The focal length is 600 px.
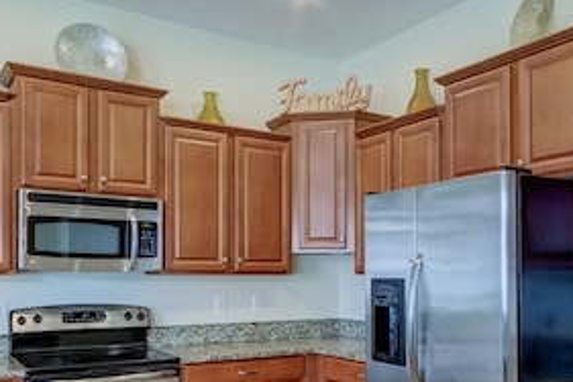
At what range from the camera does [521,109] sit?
108 inches

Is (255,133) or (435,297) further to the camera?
(255,133)

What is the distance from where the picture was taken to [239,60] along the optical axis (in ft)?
14.5

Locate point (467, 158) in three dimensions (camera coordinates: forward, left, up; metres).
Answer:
(3.02, -0.93, 0.16)

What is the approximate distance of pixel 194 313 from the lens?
3991 mm

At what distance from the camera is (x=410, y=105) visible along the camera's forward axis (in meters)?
3.76

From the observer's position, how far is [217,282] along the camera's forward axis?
161 inches

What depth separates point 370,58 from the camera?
4.55m

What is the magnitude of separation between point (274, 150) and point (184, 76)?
79 centimetres

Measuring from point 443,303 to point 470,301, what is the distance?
16 cm

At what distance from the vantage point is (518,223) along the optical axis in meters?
2.33

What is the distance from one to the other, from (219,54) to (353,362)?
231 centimetres

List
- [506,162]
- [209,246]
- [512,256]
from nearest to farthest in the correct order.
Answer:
1. [512,256]
2. [506,162]
3. [209,246]

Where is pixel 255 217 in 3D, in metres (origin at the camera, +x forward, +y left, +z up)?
(3.93, 0.19, -0.18)

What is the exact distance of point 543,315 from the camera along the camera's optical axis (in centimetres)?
234

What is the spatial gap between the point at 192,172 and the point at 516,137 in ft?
6.28

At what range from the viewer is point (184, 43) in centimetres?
422

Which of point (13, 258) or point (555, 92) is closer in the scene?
point (555, 92)

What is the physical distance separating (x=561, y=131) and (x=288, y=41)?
2359 millimetres

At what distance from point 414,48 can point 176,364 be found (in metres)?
2.56

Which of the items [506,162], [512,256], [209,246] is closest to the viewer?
[512,256]

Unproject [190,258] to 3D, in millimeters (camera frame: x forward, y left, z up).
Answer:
(3685, 569, -419)

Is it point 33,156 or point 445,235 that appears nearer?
point 445,235
